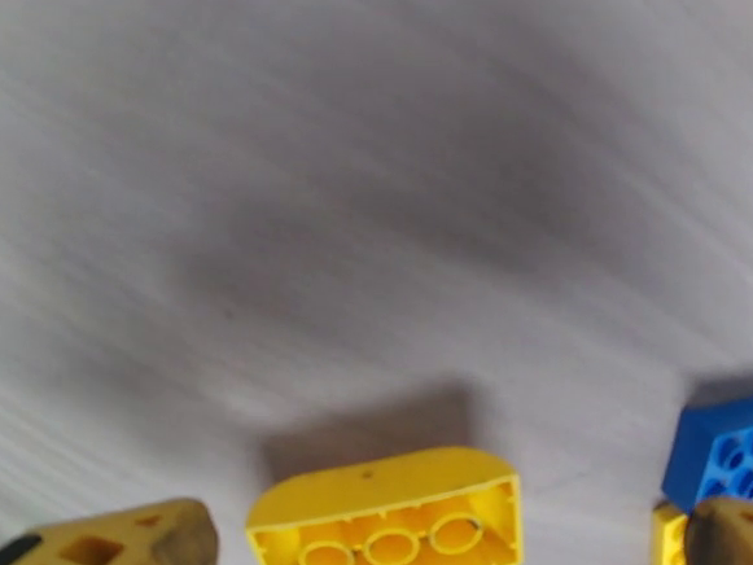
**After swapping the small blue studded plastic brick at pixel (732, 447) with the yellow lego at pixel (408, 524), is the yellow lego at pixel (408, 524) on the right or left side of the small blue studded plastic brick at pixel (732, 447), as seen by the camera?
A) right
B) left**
A)

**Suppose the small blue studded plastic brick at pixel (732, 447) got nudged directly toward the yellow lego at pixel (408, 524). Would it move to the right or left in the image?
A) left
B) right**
A)

